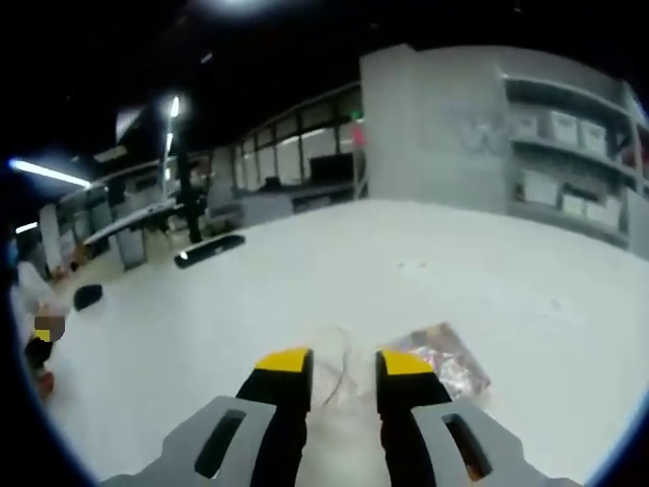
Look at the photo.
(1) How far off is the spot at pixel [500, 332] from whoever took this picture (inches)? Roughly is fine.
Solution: 6in
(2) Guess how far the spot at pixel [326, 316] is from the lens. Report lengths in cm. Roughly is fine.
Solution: 21cm
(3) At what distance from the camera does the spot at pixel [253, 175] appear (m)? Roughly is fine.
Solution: 4.63m
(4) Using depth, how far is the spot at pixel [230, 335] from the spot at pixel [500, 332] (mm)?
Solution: 263mm
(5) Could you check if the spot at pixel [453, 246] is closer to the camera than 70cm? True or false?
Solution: True
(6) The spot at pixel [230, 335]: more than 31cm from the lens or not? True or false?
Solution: False
